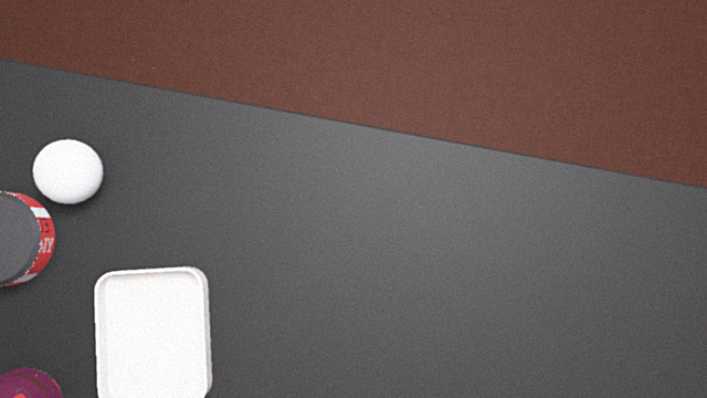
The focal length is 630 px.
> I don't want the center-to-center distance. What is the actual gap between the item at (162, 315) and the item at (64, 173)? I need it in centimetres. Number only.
6.9
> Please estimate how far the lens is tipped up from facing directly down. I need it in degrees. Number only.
3
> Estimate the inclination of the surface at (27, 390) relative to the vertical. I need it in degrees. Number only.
0
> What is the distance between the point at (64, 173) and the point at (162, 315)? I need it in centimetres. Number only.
15.4
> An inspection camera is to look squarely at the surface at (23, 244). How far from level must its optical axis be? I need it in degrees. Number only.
90
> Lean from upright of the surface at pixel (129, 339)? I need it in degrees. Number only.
90
